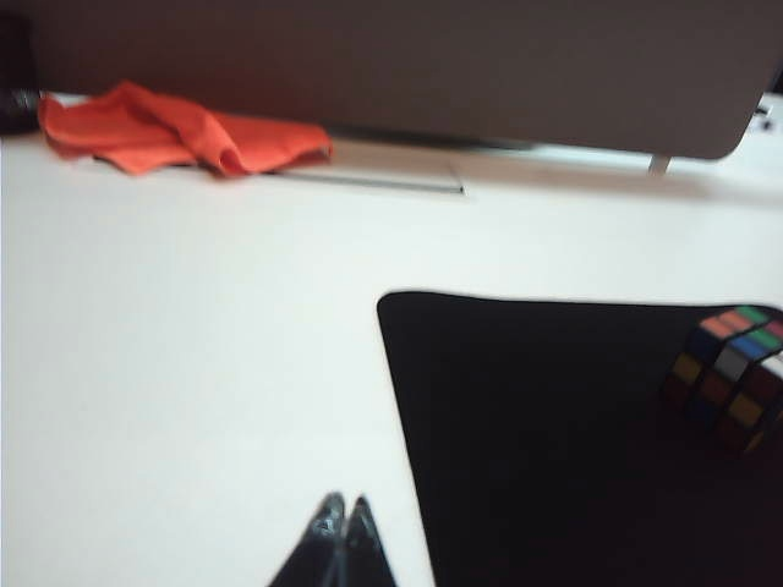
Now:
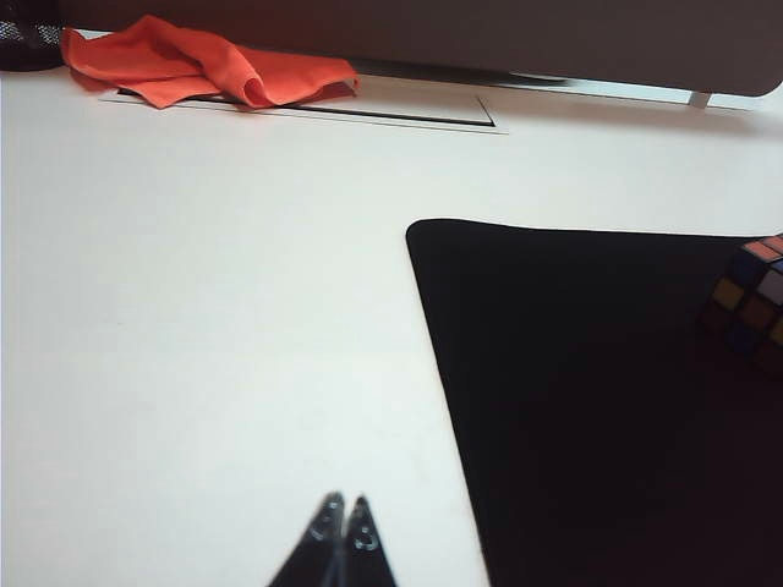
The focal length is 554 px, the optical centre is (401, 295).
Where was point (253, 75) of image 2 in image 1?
[229, 144]
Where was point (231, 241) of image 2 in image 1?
[202, 316]
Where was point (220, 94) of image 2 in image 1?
[195, 161]
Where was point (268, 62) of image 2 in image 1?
[244, 130]
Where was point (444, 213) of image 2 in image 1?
[415, 285]
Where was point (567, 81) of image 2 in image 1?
[535, 147]
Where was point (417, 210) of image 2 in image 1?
[389, 281]
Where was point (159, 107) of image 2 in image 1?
[134, 174]
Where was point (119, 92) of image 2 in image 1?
[94, 159]
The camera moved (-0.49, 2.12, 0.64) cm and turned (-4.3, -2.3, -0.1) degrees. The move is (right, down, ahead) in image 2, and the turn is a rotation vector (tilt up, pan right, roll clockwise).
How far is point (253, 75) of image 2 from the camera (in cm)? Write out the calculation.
Match in image 1: (229, 144)
Lens distortion: small
Without the rotation = (229, 144) rotated by (4.3, 2.3, 0.1) degrees = (250, 100)
Parallax in y = 100 - 75 = 25 px
Pixels from centre = 100 - 295 = -195 px
Depth = (focal length * move down - pixels from centre * move ahead) / parallax = (554 * 2.12 - (-195) * 0.64) / 25 = (1174.48 - (-124.8)) / 25 = 1299.28 / 25 = 52.0 cm
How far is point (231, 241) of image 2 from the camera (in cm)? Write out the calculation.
Match in image 1: (202, 316)
Lens distortion: small
Without the rotation = (202, 316) rotated by (4.3, 2.3, 0.1) degrees = (227, 274)
Parallax in y = 274 - 241 = 33 px
Pixels from centre = 274 - 295 = -21 px
Depth = (focal length * move down - pixels from centre * move ahead) / parallax = (554 * 2.12 - (-21) * 0.64) / 33 = (1174.48 - (-13.44)) / 33 = 1187.92 / 33 = 36.0 cm
